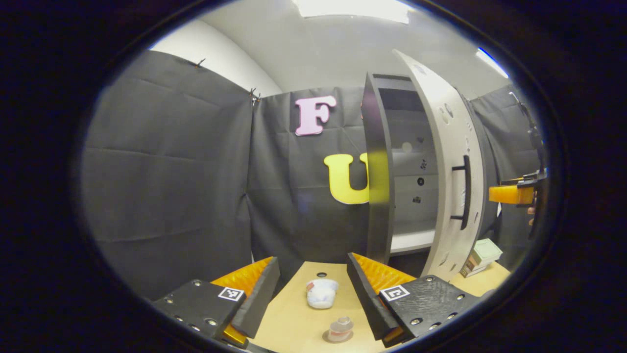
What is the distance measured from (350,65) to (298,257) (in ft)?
8.939

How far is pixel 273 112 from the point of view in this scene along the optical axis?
40.76 inches

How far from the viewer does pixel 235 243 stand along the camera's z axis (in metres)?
0.788

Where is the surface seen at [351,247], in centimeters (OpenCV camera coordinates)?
(23.6, 46.4, 83.4)

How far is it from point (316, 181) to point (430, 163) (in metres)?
0.649

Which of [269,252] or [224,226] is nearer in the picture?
[224,226]

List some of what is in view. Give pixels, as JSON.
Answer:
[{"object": "round coaster", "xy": [325, 337]}]

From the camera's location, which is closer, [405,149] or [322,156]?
[405,149]

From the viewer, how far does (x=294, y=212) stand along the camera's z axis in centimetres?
93.3

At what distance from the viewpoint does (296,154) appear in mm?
958

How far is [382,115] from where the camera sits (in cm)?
38.1

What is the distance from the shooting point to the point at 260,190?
0.949 metres

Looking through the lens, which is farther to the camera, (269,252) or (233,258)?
(269,252)

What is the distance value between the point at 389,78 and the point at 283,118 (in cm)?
78.0

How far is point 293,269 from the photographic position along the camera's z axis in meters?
0.901

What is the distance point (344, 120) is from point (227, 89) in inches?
34.76

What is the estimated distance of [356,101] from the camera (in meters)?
0.935

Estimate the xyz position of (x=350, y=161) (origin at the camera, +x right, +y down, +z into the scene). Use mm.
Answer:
(220, -119, 868)
